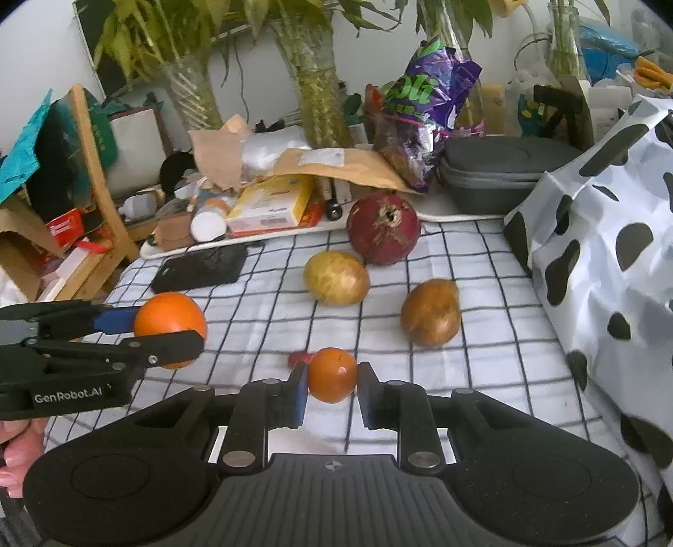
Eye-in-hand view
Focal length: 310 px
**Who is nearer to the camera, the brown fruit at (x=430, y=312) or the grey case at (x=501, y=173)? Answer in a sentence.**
The closer one is the brown fruit.

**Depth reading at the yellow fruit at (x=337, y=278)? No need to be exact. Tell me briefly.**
Somewhere near 28 cm.

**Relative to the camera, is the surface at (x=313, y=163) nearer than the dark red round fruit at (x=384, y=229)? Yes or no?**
no

